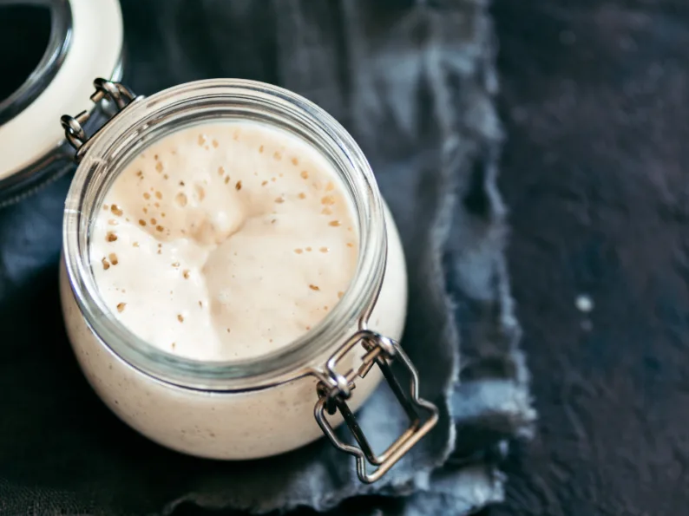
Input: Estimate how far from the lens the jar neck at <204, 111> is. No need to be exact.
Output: 451 mm.
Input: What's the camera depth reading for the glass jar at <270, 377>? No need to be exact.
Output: 411 mm.
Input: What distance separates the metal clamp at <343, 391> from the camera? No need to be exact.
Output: 414 mm.
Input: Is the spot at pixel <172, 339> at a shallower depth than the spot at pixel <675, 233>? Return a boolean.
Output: True
